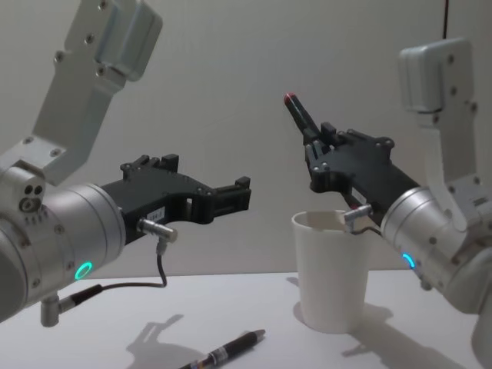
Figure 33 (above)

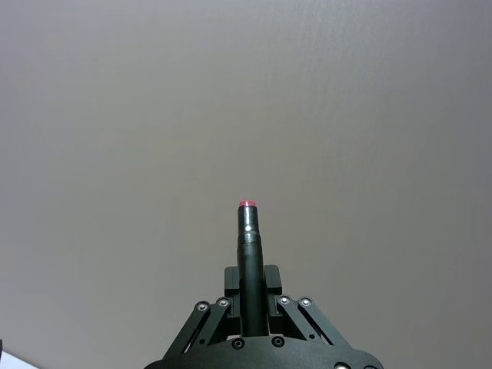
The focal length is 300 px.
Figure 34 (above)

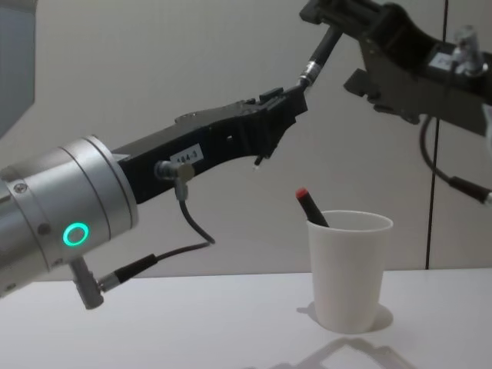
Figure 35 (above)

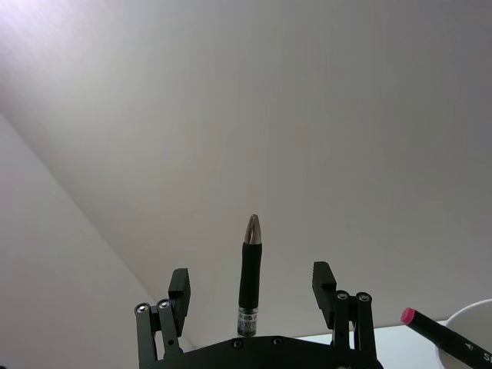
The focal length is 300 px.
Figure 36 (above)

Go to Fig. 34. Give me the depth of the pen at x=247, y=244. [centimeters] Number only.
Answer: 16.0
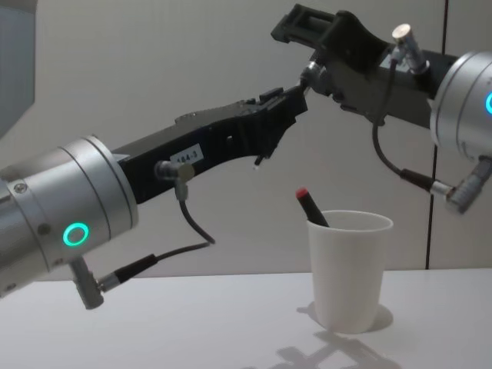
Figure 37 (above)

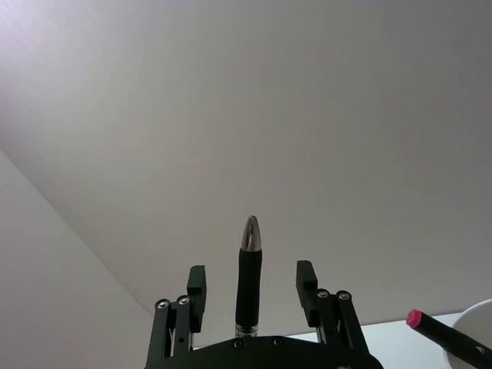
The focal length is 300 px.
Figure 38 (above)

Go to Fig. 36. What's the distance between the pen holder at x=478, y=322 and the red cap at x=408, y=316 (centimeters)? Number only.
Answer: 6.2
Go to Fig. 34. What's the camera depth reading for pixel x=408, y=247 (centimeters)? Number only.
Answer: 25.6
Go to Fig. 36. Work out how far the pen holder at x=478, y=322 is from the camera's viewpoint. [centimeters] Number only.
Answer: 25.7
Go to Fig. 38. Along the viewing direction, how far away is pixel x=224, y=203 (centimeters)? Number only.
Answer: 48.2
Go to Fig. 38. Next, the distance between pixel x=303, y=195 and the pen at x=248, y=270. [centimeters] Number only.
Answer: 27.0
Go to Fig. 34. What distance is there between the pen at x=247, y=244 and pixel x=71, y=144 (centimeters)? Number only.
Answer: 30.3
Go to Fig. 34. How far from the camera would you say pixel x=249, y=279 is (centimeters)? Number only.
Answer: 14.7
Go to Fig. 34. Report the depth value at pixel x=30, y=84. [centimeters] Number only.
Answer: 38.3
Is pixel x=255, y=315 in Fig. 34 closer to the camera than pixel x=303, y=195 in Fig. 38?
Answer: Yep.
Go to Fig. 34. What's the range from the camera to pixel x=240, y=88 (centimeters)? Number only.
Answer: 30.8
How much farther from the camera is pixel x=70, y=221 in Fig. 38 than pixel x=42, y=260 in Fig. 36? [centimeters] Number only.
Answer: 10.4
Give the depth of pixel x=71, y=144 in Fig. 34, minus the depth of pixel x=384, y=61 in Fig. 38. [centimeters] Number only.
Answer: 8.0
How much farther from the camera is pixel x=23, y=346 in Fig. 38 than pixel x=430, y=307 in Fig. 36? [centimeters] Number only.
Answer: 16.4
